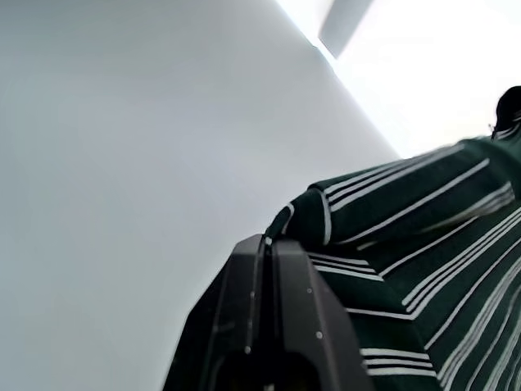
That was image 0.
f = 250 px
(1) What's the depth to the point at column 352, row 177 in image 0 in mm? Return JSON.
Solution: {"estimate_mm": 111}
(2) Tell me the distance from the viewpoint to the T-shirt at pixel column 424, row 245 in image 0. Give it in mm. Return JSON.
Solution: {"estimate_mm": 119}
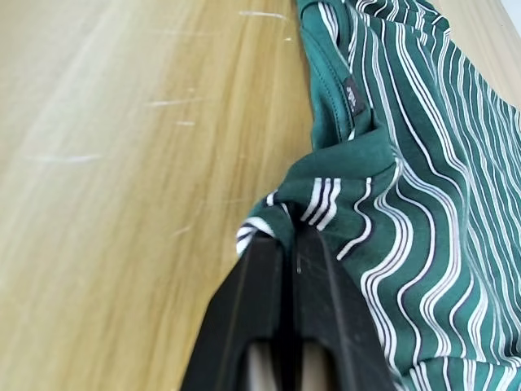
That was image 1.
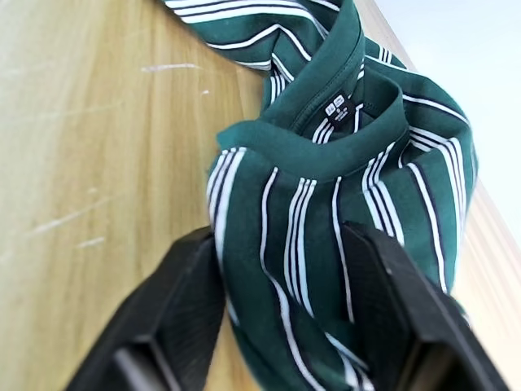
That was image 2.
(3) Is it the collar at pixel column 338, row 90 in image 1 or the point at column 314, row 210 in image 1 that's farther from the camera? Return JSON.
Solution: {"estimate": "collar at pixel column 338, row 90 in image 1"}
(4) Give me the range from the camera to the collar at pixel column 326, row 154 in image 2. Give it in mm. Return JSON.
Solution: {"estimate_mm": 123}
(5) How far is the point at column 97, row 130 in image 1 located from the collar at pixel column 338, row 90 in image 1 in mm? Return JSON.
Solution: {"estimate_mm": 132}
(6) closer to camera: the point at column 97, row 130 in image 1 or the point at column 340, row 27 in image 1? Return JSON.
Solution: {"estimate": "point at column 97, row 130 in image 1"}
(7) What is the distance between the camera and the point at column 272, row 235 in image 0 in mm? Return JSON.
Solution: {"estimate_mm": 91}
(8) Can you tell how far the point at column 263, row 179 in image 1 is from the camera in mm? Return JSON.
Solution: {"estimate_mm": 134}
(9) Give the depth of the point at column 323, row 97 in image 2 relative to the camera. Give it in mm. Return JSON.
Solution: {"estimate_mm": 141}
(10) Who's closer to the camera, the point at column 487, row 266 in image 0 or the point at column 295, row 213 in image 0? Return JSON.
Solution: {"estimate": "point at column 295, row 213 in image 0"}
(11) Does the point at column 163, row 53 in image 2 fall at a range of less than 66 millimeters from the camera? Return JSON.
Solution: {"estimate": false}
